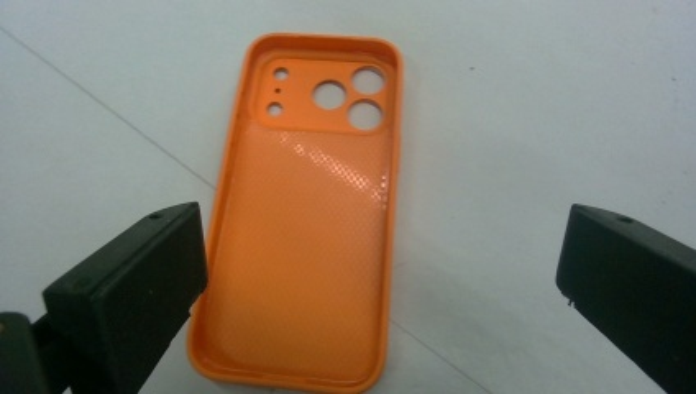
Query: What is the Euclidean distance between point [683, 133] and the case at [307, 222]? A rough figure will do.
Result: Around 0.18 m
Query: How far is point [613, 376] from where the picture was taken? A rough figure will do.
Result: Around 0.13 m
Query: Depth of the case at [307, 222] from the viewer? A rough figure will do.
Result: Around 0.16 m
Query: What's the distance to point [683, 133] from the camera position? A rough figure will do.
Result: Around 0.17 m
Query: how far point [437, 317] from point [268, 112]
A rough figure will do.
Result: Around 0.12 m
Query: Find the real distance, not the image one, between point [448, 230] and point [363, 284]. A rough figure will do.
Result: Around 0.04 m
